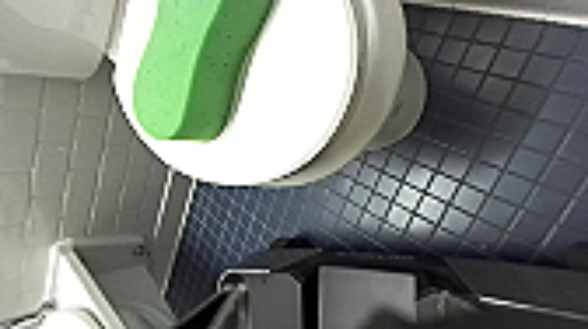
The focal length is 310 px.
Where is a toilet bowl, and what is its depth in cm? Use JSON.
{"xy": [330, 99], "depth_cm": 28.8}
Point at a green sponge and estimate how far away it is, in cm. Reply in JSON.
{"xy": [208, 29], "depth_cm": 29.7}
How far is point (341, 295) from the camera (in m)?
0.540
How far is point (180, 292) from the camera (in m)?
1.274
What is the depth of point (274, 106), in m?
0.330
